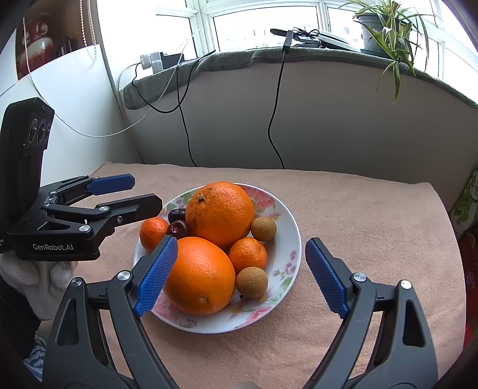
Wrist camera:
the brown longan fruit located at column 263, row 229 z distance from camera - 170 mm
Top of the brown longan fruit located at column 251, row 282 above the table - 44 mm
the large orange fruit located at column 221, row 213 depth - 166 mm
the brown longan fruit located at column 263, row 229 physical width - 25 mm
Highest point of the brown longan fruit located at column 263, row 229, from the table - 41 mm
